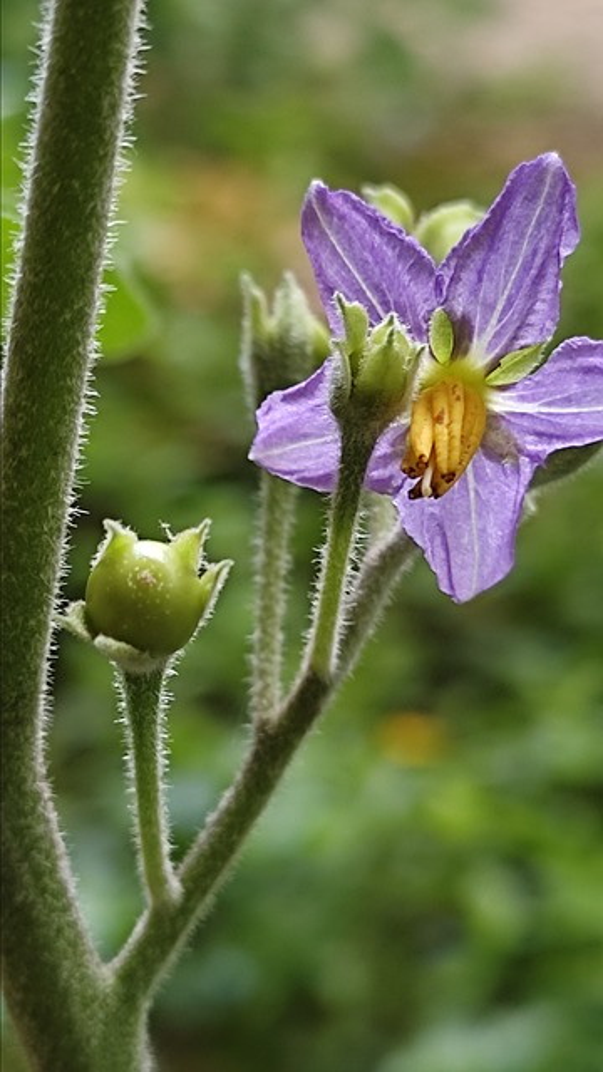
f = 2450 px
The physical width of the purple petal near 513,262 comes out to 0.007 meters.
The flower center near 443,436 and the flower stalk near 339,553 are 0.010 meters apart.
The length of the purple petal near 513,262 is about 0.013 meters.
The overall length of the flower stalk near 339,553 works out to 0.015 meters.
